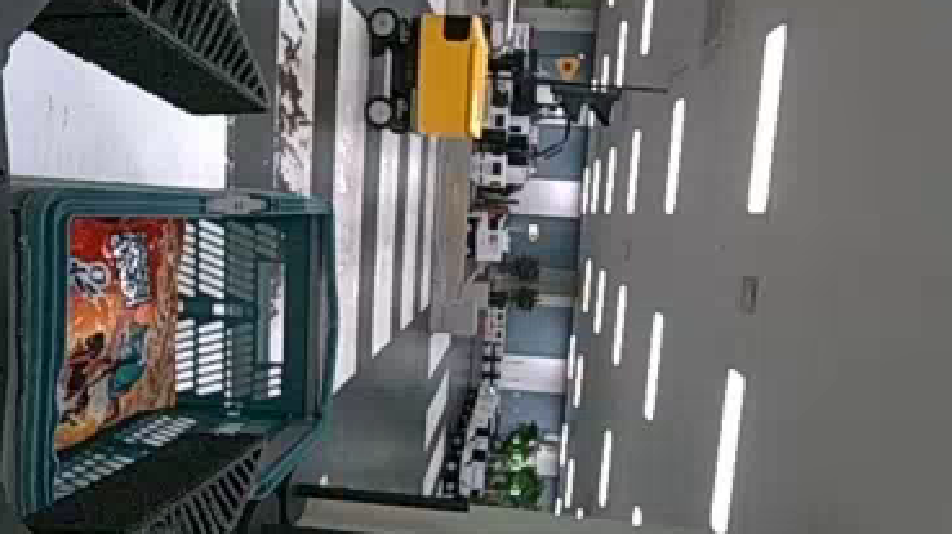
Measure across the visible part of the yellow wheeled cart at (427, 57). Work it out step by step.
Real size ≈ 71.2 cm
Edge pixels: (424, 134), (430, 15)
Apparent size = √((430 − 424)² + (134 − 15)²) = 119 px
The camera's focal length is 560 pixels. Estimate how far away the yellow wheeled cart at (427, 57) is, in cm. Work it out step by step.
Depth = focal length × real size ÷ apparent size = 560 × 71.2 ÷ 119 = 335.1 cm
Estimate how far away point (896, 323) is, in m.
2.414
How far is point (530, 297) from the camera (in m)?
13.799
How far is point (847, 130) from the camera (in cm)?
292.0
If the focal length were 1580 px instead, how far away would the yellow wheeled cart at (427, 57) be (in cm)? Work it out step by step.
Depth = focal length × real size ÷ apparent size = 1580 × 71.2 ÷ 119 = 945.3 cm
